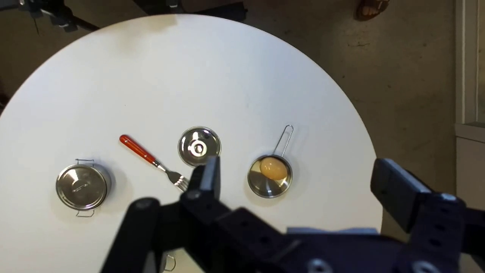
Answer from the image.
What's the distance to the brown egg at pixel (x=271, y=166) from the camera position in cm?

58.7 cm

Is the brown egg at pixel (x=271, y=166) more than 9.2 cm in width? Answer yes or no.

no

